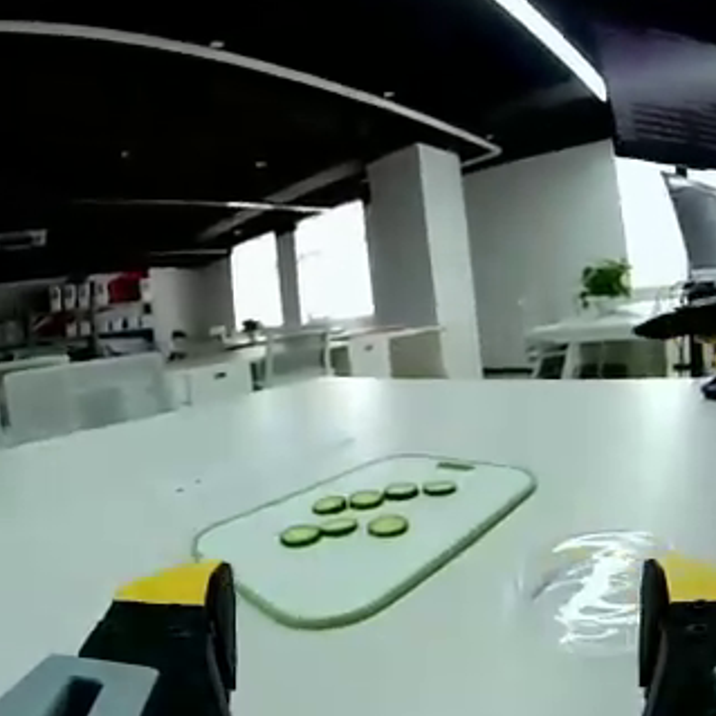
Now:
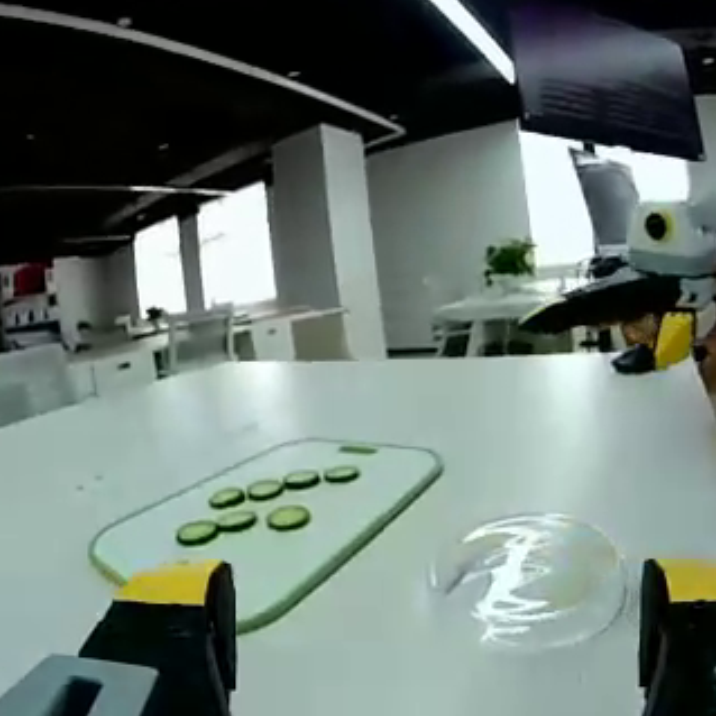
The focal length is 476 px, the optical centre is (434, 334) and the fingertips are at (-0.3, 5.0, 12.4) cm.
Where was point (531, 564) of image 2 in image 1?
[616, 577]
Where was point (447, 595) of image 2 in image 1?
[532, 601]
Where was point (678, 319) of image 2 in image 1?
out of view
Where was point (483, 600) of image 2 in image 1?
[567, 606]
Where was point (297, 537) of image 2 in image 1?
[395, 544]
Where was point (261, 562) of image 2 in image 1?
[358, 565]
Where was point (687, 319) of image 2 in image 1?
out of view
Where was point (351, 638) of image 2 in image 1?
[440, 636]
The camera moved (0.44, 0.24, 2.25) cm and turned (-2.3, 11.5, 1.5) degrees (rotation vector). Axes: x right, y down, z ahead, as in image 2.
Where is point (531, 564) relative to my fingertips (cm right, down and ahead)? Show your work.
Same point in image 1: (616, 577)
Lens distortion: too large to triangulate
Estimated depth ≈ 25.2 cm
Right of the camera ≈ 5.7 cm
Down from the camera ≈ 13.5 cm
Offset = (right, down, depth) - fingertips = (5.7, 13.5, 25.2) - (-0.3, 5.0, 12.4) = (6.0, 8.5, 12.8) cm
Between the fingers? no
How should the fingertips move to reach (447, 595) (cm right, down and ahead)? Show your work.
Same point in image 1: (532, 601)
Lens distortion: too large to triangulate
Estimated depth ≈ 23.3 cm
Right of the camera ≈ 0.7 cm
Down from the camera ≈ 14.3 cm
Offset = (right, down, depth) - fingertips = (0.7, 14.3, 23.3) - (-0.3, 5.0, 12.4) = (1.0, 9.3, 10.9) cm
Between the fingers? no
